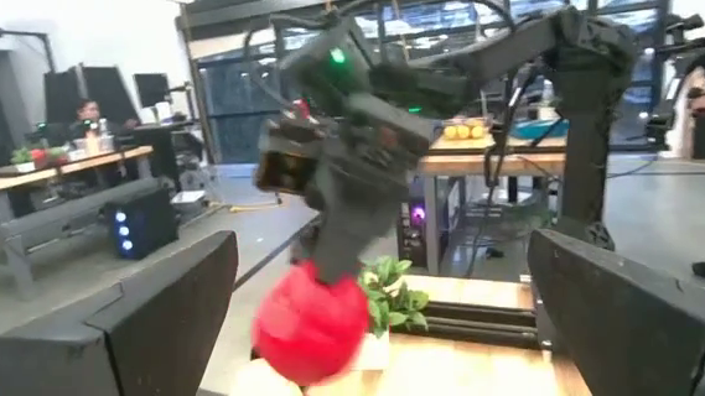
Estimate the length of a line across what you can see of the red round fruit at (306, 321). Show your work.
Real span ≈ 5.6 cm
Edge pixels: (263, 300), (359, 347)
Span in pixels = √((359 - 263)² + (347 - 300)²) = 107 px
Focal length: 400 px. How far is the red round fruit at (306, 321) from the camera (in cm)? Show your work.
Depth = focal length · real span / span in pixels = 400 · 5.6 / 107 = 20.9 cm
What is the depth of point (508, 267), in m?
2.229
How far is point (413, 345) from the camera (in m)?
0.599
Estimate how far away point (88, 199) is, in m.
3.129
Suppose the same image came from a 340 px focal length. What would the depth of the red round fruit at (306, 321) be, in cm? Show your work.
Depth = focal length · real span / span in pixels = 340 · 5.6 / 107 = 17.8 cm
